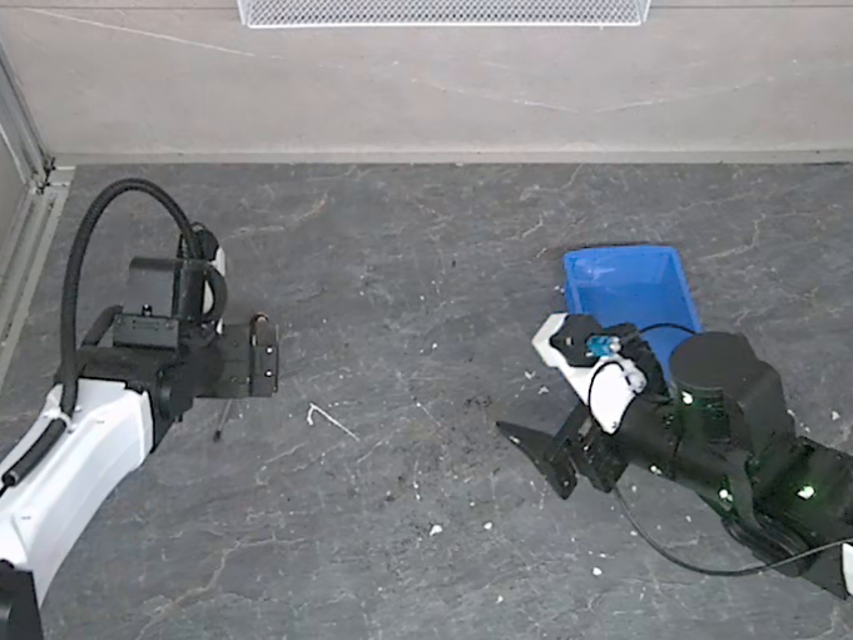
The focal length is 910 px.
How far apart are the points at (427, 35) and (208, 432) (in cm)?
53.3
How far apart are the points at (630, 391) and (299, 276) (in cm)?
53.3
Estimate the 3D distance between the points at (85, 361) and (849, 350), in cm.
83.4
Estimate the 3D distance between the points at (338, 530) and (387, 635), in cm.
11.2
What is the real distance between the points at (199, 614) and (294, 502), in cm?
13.5
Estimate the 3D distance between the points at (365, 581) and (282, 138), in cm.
62.2
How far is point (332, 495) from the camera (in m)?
0.934
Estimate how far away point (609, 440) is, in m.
0.696
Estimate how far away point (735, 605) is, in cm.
86.3
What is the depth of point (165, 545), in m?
0.899
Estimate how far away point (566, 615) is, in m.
0.857
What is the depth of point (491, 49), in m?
1.142
